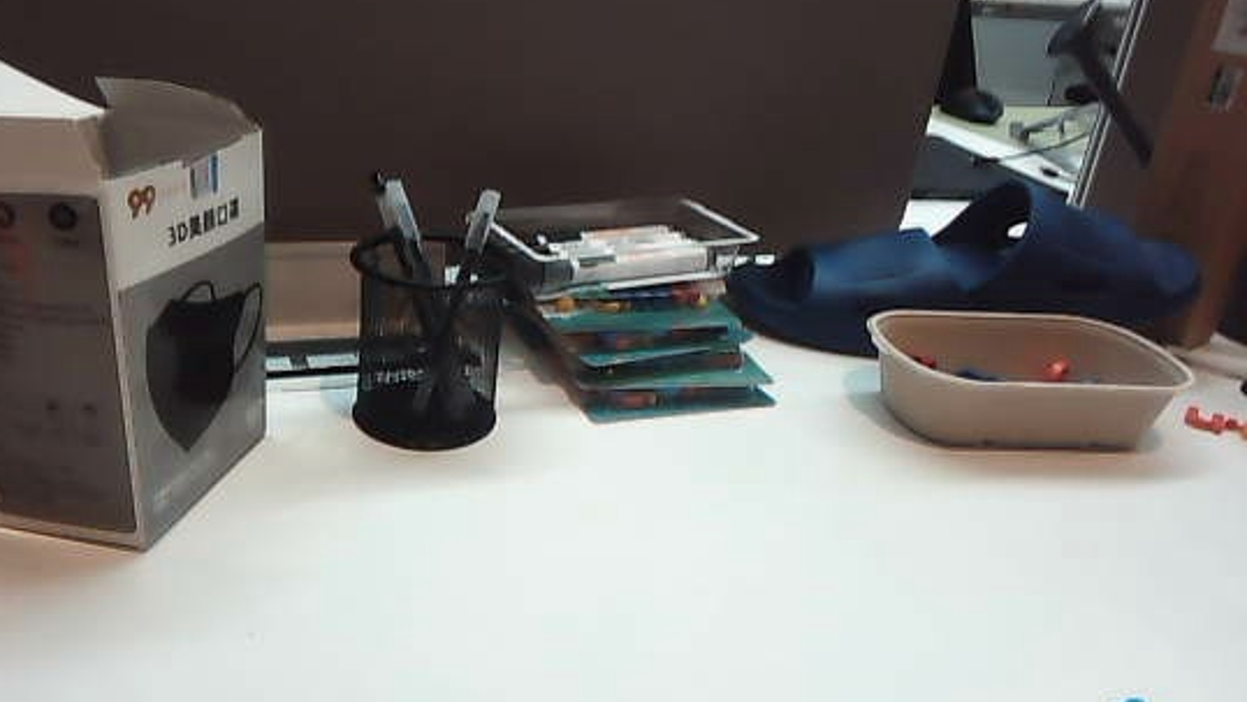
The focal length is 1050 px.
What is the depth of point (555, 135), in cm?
77.1
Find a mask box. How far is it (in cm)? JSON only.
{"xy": [100, 228], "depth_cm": 41.6}
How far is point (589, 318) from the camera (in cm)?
66.5
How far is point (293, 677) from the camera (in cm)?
41.1
